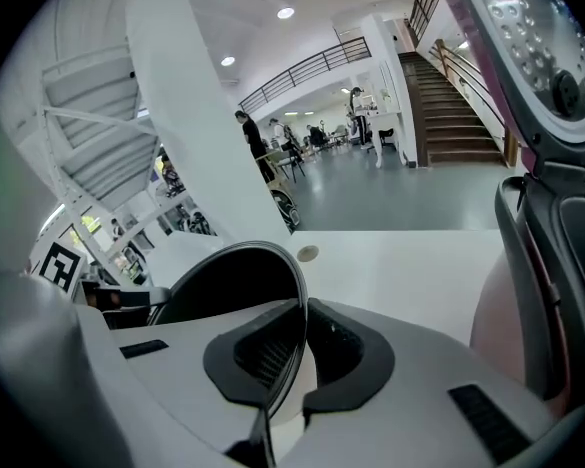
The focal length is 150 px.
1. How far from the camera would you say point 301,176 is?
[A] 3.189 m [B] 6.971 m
A
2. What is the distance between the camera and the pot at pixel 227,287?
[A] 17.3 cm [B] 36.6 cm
A
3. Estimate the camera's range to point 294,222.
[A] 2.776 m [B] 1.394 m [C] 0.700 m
B
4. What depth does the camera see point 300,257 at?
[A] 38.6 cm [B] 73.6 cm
A
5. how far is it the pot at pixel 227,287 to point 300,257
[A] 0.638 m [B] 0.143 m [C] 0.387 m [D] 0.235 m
D
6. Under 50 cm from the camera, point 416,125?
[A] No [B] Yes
A
